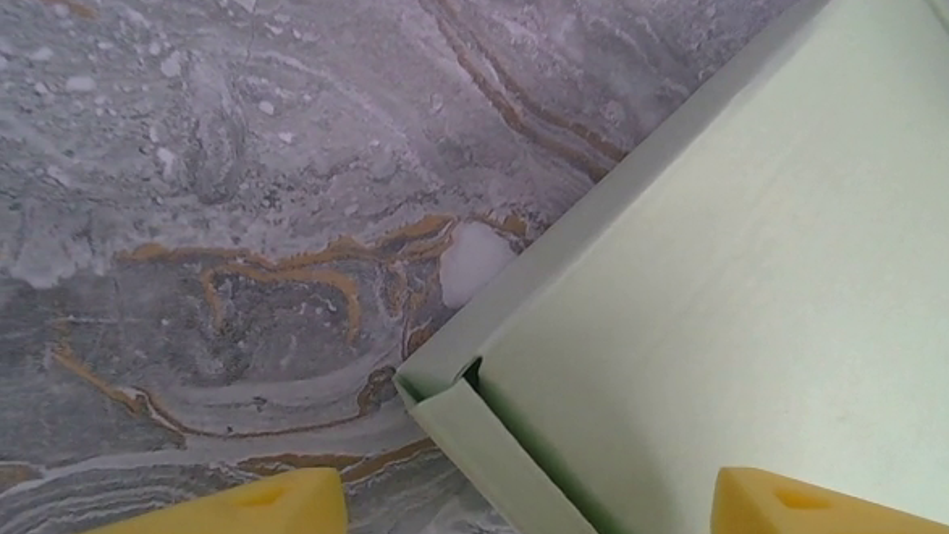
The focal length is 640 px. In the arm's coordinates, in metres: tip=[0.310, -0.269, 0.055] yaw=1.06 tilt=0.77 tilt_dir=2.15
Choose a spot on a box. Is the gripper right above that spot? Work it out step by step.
Box: pixel (754, 282)
Going straight down, the gripper lands at: (527, 503)
Error right in the picture ≈ 0.042 m
Error up in the picture ≈ 0.035 m
Picture right, in the arm's axes = (cos(yaw), sin(yaw)) = (cos(1.06), sin(1.06)) = (0.489, 0.872)
Picture up, in the arm's axes = (-sin(yaw), cos(yaw)) = (-0.872, 0.489)
Move = error right × picture right + error up × picture up = 0.042 × (0.489, 0.872) + 0.035 × (-0.872, 0.489) = (-0.010, 0.054) m
Goal = tip + move = (0.310, -0.269) + (-0.010, 0.054) = (0.300, -0.215) m
Length of the move = √((-0.010)² + 0.054²) = 0.055 m
Lined up (within 0.02 m)? 0.055 ≥ 0.02, so no
